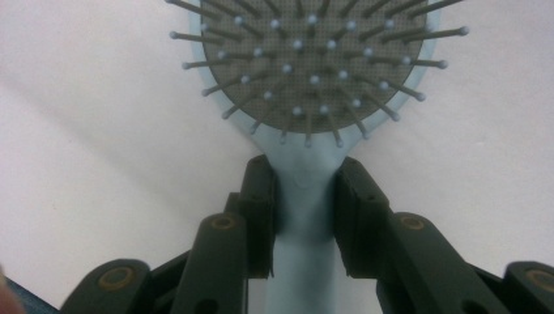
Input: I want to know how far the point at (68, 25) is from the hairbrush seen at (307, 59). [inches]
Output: 3.4 inches
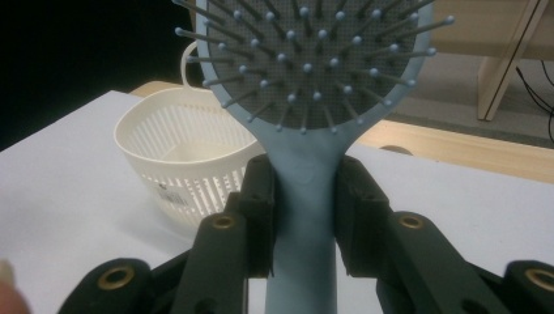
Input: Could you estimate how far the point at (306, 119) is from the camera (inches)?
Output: 3.2 inches
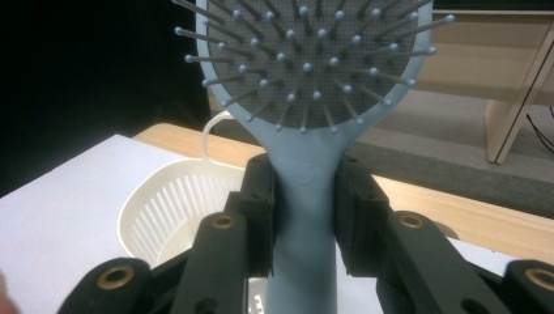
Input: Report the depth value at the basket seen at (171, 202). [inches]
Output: 11.1 inches
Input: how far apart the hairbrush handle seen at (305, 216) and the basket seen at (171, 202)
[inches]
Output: 8.8 inches
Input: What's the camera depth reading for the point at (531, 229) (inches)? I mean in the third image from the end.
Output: 4.5 inches
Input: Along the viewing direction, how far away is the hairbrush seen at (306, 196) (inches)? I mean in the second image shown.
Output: 3.4 inches
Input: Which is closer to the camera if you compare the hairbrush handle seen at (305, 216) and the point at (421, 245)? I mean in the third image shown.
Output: the point at (421, 245)
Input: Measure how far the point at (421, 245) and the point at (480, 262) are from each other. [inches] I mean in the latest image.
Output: 11.4 inches
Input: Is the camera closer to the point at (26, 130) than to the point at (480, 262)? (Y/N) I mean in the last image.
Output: N
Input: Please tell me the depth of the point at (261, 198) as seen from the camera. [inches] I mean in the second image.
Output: 2.9 inches
